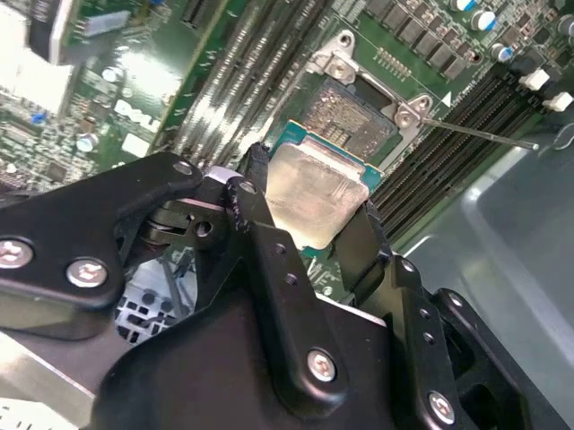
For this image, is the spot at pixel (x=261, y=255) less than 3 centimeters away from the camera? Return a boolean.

false

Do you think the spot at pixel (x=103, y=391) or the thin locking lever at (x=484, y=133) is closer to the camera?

the spot at pixel (x=103, y=391)

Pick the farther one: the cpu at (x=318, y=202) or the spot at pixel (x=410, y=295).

the cpu at (x=318, y=202)

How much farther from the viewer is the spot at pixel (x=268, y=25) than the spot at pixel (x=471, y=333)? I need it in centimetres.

about 7.4 centimeters

